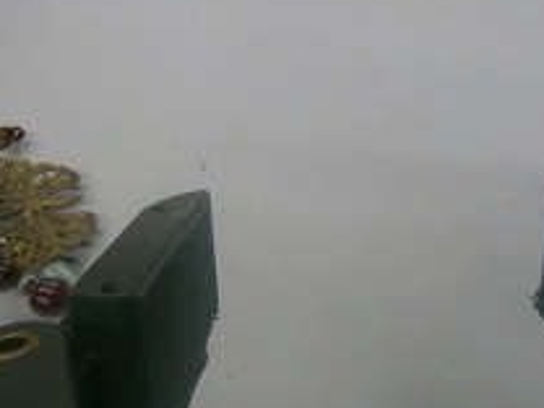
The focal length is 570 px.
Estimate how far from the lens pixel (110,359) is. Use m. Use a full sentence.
In this image, the depth of pixel (110,359) is roughly 0.073 meters.
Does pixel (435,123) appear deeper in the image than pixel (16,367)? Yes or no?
Yes
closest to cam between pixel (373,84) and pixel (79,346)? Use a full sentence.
Between pixel (79,346) and pixel (373,84), the nearer to the camera turns out to be pixel (79,346).
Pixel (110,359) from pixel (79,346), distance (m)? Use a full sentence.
The segment joining pixel (110,359) and pixel (79,346) has a length of 0.004 meters.
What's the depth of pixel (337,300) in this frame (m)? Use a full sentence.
The range from the camera to pixel (337,300) is 0.153 meters.
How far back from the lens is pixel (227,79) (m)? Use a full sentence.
From the lens, pixel (227,79) is about 0.208 meters away.
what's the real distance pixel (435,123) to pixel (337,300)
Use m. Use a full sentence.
The distance separating pixel (435,123) and pixel (337,300) is roughly 0.073 meters.
